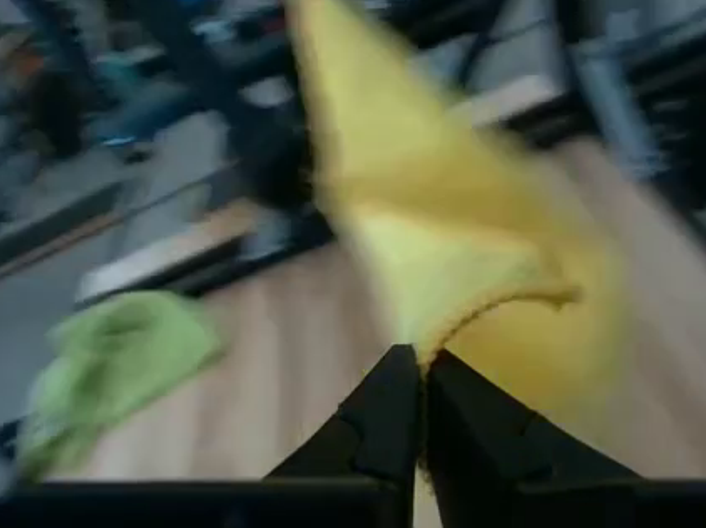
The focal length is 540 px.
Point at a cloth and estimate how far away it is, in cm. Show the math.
Location: (139, 341)
Edges: (21, 428), (190, 302)
Apparent size = √((190 - 21)² + (428 - 302)²) = 211 px
Physical size ≈ 23.9 cm
Distance = focal length · physical size / apparent size = 540 · 23.9 / 211 = 61.2 cm
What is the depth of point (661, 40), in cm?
61.8
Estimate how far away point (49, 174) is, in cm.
390.7
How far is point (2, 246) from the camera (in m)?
3.399
